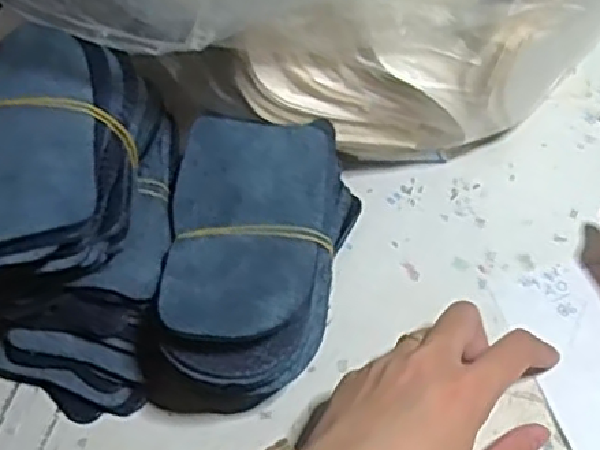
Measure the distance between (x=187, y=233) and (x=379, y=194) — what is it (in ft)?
0.401

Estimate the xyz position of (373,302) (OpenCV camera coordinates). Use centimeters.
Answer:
(3.9, 4.1, 41.3)

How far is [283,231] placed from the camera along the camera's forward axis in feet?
1.238

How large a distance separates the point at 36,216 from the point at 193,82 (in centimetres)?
12.4

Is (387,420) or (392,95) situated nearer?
(387,420)

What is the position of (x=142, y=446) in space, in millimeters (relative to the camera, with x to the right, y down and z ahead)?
(-75, 107, 381)

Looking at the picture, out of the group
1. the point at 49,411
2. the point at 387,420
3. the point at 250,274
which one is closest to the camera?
the point at 387,420

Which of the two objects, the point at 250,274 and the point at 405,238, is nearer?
the point at 250,274

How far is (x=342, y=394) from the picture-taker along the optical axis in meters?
0.337

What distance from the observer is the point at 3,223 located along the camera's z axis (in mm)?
327

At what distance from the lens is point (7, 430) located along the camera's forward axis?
1.297ft

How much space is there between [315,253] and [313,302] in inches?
0.93

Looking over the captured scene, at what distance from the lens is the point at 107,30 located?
0.352 m

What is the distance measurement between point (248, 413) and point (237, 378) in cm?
5.2

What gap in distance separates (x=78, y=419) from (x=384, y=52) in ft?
0.774

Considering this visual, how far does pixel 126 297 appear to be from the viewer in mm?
372

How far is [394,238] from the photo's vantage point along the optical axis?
43.5 centimetres

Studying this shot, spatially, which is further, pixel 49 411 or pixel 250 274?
pixel 49 411

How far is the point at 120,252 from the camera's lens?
37.9 centimetres

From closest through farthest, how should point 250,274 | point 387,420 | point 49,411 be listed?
point 387,420 < point 250,274 < point 49,411

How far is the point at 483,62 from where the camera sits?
1.254ft

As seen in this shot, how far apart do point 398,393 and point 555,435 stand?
0.298ft

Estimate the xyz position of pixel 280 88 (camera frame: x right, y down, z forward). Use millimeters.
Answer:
(-9, -69, 398)
